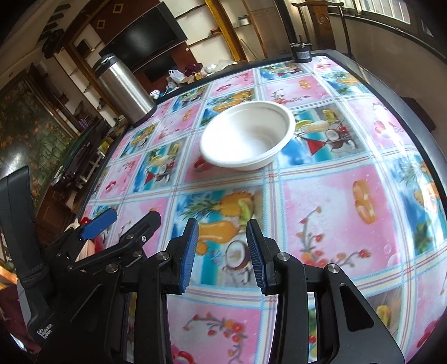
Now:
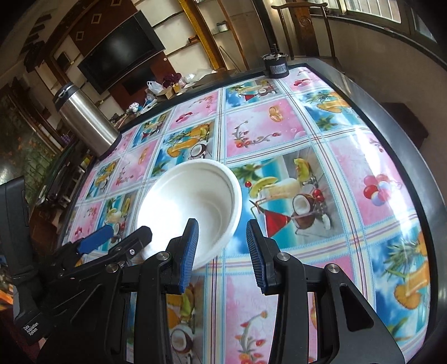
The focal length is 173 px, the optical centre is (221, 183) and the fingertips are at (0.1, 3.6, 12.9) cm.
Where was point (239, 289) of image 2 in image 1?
[295, 190]
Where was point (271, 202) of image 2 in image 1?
[309, 134]
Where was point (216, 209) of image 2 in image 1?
[267, 138]
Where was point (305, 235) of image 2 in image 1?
[338, 152]
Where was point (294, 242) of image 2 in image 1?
[330, 156]
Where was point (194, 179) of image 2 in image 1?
[250, 114]
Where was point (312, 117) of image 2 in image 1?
[333, 87]
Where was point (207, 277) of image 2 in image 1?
[265, 185]
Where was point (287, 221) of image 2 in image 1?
[324, 144]
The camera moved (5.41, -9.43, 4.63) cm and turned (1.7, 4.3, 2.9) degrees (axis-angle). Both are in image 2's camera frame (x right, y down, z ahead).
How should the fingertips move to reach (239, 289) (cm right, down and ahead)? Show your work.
Same point in image 1: (295, 190)
Lens distortion: too large to triangulate
Depth ≈ 14.8 cm
Right of the camera ≈ 1.8 cm
Down from the camera ≈ 10.5 cm
From the fingertips = (right, down, depth) - fingertips = (1.8, 10.5, 14.8) - (0.1, 3.6, 12.9) = (1.7, 6.9, 1.9) cm
Between the fingers? no
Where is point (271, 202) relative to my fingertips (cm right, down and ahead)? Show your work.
Same point in image 1: (309, 134)
Lens distortion: too large to triangulate
Depth ≈ 19.1 cm
Right of the camera ≈ 5.7 cm
Down from the camera ≈ 2.2 cm
From the fingertips = (right, down, depth) - fingertips = (5.7, 2.2, 19.1) - (0.1, 3.6, 12.9) = (5.6, -1.4, 6.2) cm
Between the fingers? no
